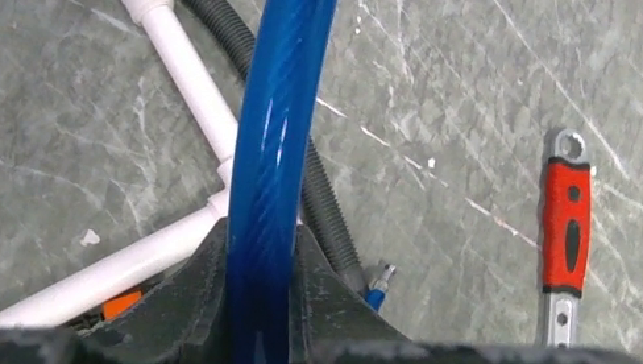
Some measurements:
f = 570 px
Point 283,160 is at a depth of 102 millimetres.
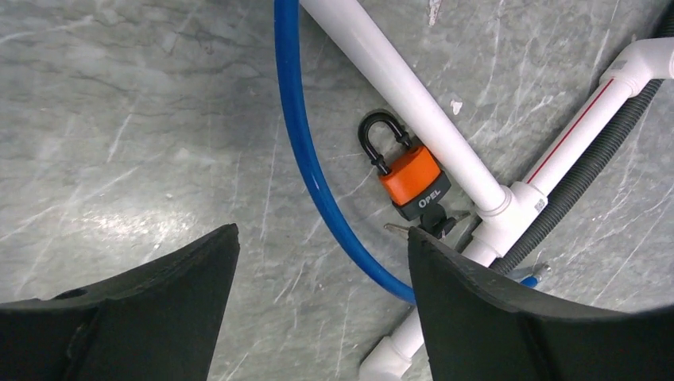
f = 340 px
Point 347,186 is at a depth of 261 millimetres.
